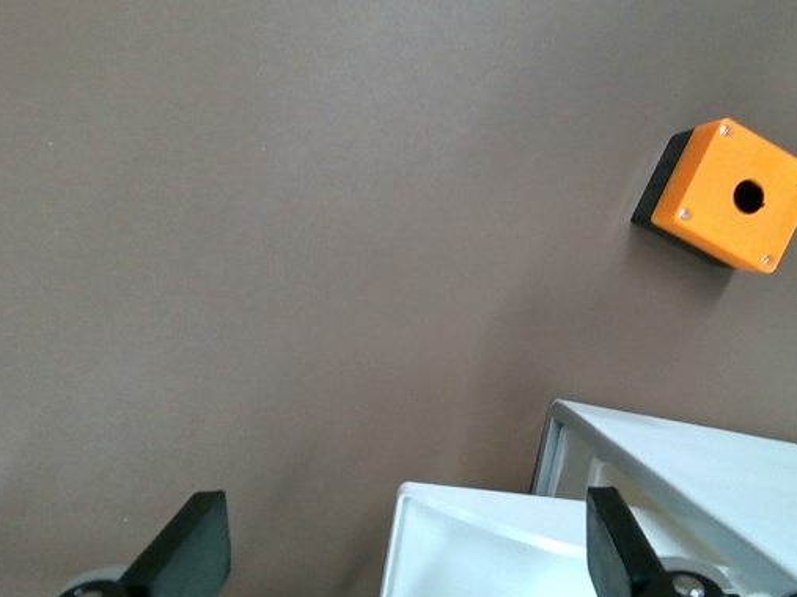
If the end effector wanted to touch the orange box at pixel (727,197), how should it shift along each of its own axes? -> 0.187 metres to the right, 0.085 metres up, 0.222 metres forward
